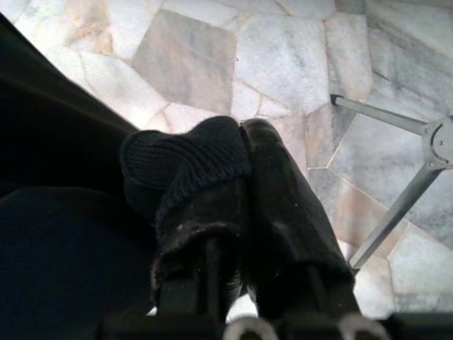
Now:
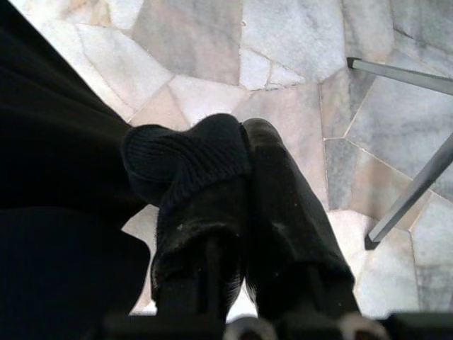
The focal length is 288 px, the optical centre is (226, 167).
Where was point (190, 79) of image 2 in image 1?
[185, 107]
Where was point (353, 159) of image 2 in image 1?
[335, 188]
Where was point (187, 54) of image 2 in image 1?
[183, 84]
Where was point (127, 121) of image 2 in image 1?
hidden
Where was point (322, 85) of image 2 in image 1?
[307, 118]
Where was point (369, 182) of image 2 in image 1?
[350, 211]
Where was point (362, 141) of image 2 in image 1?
[343, 171]
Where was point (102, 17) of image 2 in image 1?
[105, 46]
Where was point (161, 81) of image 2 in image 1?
[157, 108]
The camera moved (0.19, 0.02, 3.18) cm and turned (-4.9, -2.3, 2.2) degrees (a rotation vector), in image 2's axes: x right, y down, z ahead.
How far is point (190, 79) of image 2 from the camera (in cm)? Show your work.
Same point in image 1: (185, 107)
Lens distortion: small
With the camera's turn undone = (185, 107) rotated by (4.9, 2.3, -2.2) degrees = (193, 83)
Disparity in y = 83 − 79 = 4 px, too small to triangulate
Depth by eye ≈ 70.9 cm
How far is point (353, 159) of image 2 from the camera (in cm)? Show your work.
Same point in image 1: (335, 188)
Lens distortion: small
With the camera's turn undone = (335, 188) rotated by (4.9, 2.3, -2.2) degrees = (348, 159)
Disparity in x = 348 − 353 = -5 px, too small to triangulate
Depth by eye ≈ 71.0 cm
